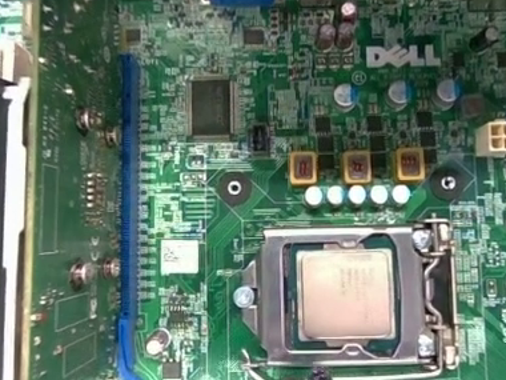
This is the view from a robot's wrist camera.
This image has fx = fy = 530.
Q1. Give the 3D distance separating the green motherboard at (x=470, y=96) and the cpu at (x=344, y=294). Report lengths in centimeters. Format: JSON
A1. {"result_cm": 8.1}

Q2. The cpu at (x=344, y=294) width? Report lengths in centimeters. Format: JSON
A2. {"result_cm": 3.2}

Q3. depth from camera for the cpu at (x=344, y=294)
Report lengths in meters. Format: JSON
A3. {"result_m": 0.178}

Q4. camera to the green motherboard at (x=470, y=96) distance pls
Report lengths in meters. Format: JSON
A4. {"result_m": 0.183}

